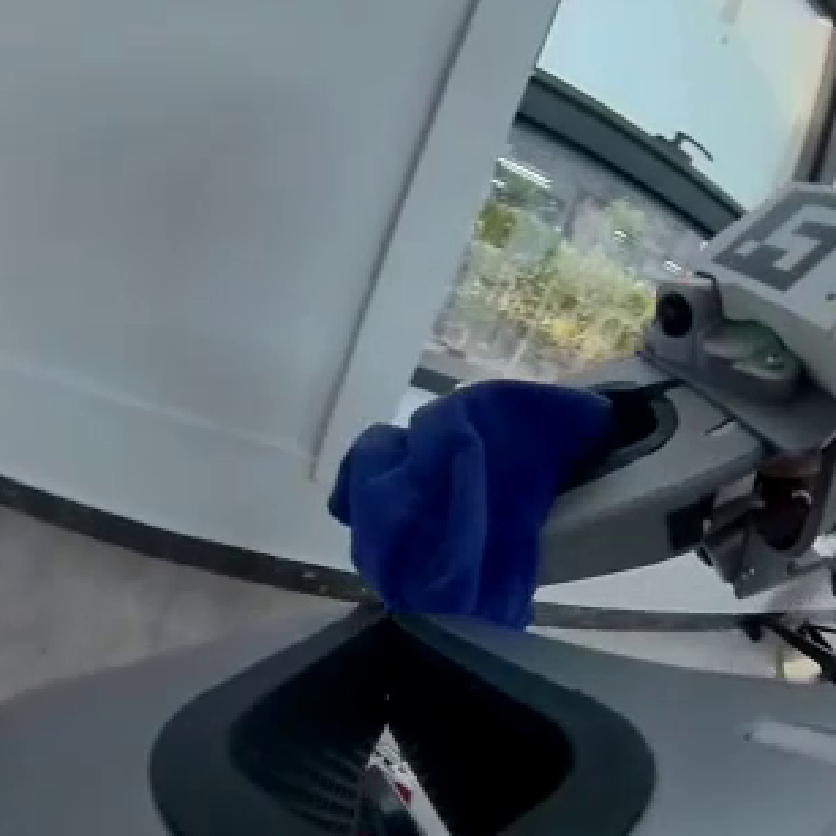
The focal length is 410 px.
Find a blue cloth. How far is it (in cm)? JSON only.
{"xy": [447, 502], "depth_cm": 10.6}
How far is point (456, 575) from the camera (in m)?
0.10
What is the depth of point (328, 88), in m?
0.43
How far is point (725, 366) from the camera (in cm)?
11.8
